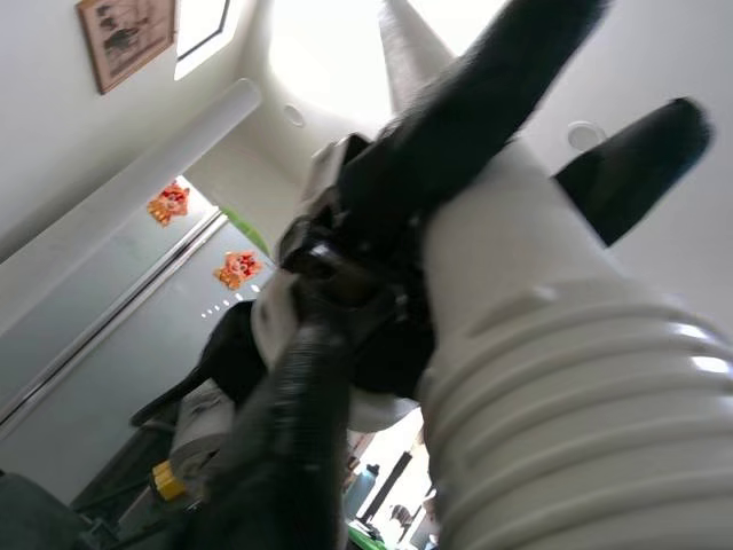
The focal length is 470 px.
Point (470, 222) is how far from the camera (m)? 0.10
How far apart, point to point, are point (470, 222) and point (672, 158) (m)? 0.06
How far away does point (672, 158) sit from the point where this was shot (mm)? 122
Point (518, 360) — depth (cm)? 5
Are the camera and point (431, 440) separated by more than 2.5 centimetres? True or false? True
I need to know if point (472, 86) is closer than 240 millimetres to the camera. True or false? True
